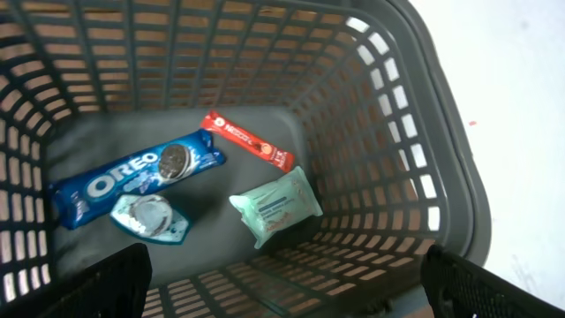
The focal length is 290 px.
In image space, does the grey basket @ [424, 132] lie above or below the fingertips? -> Above
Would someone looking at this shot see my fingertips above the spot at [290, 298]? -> Yes
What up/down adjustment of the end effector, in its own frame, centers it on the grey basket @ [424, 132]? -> Down 3.8 centimeters
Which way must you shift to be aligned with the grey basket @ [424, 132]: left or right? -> Right
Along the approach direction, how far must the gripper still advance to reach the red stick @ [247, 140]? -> 34.4 centimeters
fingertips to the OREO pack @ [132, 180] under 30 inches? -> Yes
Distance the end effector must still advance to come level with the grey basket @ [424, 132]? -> 21.8 centimeters
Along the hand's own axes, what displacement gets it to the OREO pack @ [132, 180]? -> Left 18.8 centimeters / down 10.8 centimeters / forward 23.5 centimeters
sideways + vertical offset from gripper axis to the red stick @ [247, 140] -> Left 5.7 centimeters / down 9.9 centimeters
